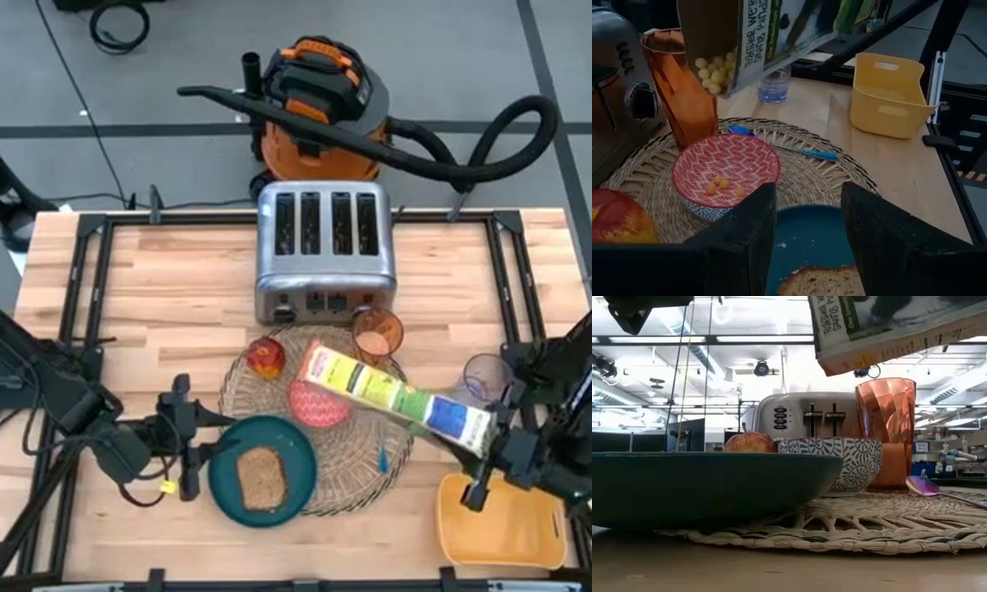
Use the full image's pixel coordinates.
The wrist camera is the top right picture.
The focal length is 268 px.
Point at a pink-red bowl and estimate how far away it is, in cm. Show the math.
Pixel: (726, 168)
Edge pixels: (681, 196), (766, 144)
Size in pixels = √((766 - 681)² + (196 - 144)²) = 100 px
Actual size ≈ 11.8 cm
Depth = focal length × actual size / size in pixels = 268 × 11.8 / 100 = 31.6 cm
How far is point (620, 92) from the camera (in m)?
0.34
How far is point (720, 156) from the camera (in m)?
0.33
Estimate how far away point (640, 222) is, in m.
0.24
